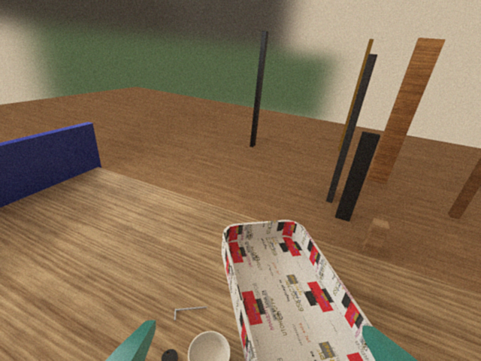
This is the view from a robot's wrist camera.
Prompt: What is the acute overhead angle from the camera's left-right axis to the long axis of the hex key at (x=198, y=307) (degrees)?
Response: 9 deg

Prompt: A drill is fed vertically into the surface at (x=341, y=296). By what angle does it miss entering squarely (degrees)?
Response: 90 deg

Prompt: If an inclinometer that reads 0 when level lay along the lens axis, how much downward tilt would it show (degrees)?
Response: 28 deg

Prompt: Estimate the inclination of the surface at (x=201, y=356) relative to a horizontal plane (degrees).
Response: 0 deg

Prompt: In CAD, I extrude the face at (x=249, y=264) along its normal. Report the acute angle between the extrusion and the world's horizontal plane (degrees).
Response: 90 deg

